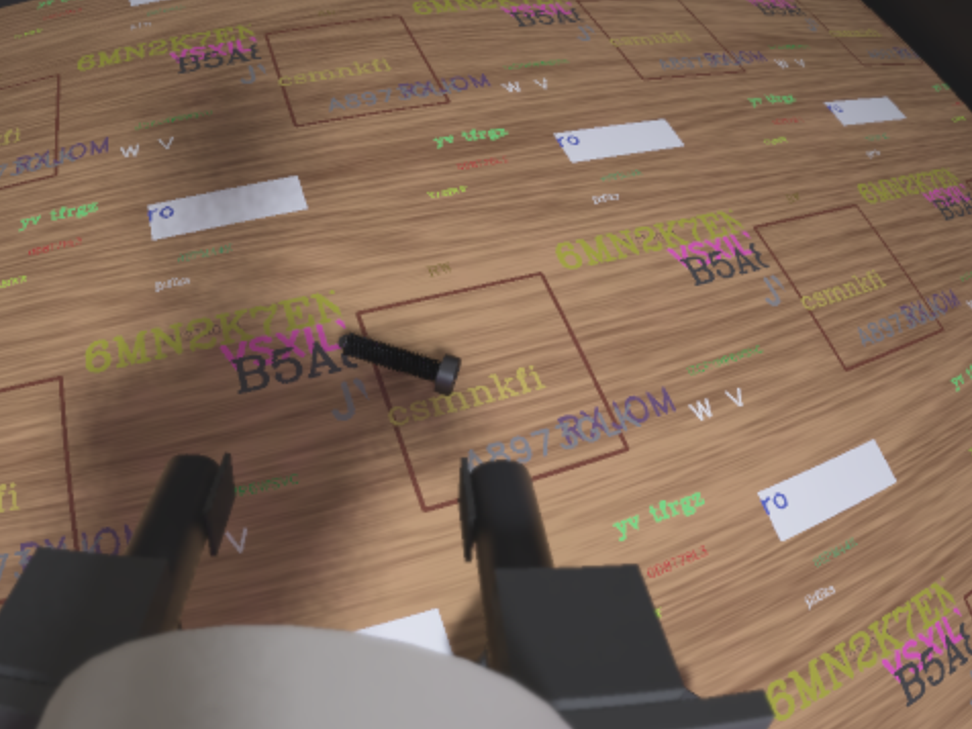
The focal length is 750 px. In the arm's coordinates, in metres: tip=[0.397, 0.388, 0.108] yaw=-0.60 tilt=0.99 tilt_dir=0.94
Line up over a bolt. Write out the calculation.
Bolt: at (405, 362)
Spot straight below the gripper: (345, 594)
Error right in the picture: about 0.019 m
Error up in the picture: about 0.086 m
Picture right, in the arm's axes = (cos(yaw), sin(yaw)) = (cos(-0.60), sin(-0.60)) = (0.825, -0.565)
Picture up, in the arm's axes = (-sin(yaw), cos(yaw)) = (0.565, 0.825)
Move = error right * picture right + error up * picture up = 0.019 * (0.825, -0.565) + 0.086 * (0.565, 0.825) = (0.064, 0.060) m
Goal = tip + move = (0.397, 0.388) + (0.064, 0.060) = (0.461, 0.448) m
Distance to move = sqrt(0.064^2 + 0.060^2) = 0.088 m
Lined up already (within 0.02 m)? 0.088 >= 0.02, so no
